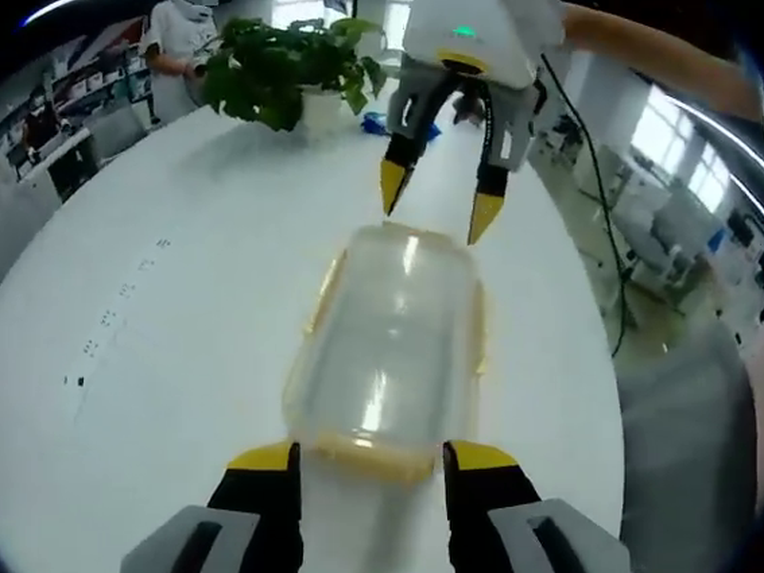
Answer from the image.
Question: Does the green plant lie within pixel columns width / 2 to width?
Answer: No

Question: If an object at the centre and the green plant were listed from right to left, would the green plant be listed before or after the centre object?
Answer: After

